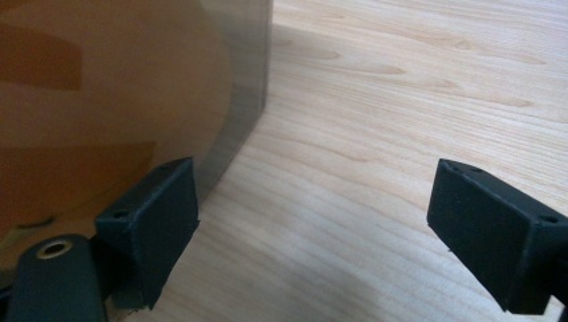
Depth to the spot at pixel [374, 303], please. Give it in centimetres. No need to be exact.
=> 12 centimetres.
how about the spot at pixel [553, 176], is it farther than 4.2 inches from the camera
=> Yes.
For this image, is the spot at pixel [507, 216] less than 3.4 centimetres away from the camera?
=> No.
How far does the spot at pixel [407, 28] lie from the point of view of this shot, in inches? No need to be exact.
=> 10 inches.
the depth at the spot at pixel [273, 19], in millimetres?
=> 266 millimetres.
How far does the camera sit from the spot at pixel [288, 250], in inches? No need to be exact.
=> 5 inches.
